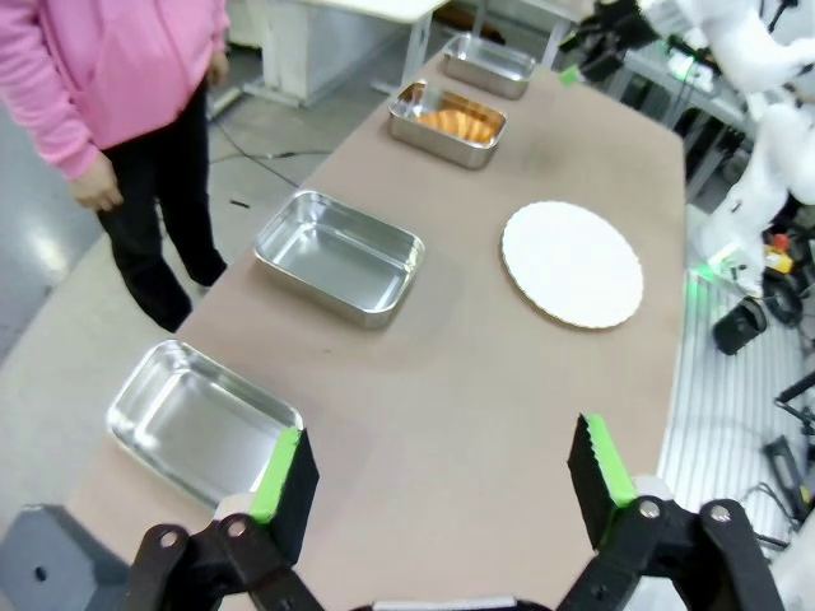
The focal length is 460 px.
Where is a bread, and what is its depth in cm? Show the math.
Position in the image: (453, 121)
Opposite edges: (430, 113), (494, 137)
Span in pixels = √((494 - 430)² + (137 - 113)²) = 68 px
True span ≈ 11.6 cm
Depth = focal length · true span / span in pixels = 460 · 11.6 / 68 = 78.5 cm
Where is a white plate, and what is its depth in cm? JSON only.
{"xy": [573, 264], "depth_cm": 64.0}
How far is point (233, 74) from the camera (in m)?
2.270
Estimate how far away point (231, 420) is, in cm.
46.0
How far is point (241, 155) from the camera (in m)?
1.921
